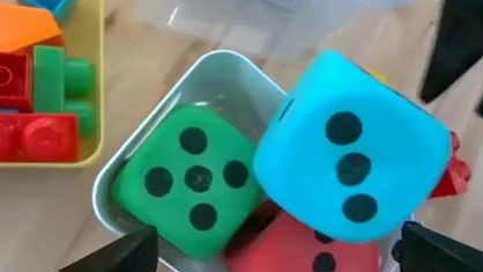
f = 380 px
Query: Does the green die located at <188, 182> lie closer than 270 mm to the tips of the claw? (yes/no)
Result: yes
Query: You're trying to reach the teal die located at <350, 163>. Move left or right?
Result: Looks like right.
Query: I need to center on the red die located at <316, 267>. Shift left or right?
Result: right
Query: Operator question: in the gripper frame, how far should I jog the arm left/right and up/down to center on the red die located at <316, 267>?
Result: Move the gripper 1.5 in right and 3.4 in down.
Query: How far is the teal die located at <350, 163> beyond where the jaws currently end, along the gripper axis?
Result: 3.1 in or so.
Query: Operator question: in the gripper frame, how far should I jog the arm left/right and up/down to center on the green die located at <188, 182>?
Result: Move 1.7 in left and 1.1 in down.
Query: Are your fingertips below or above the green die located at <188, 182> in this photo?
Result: In the photo, the fingertips are below the green die located at <188, 182>.
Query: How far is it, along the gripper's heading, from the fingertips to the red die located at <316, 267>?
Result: 4.4 in more.
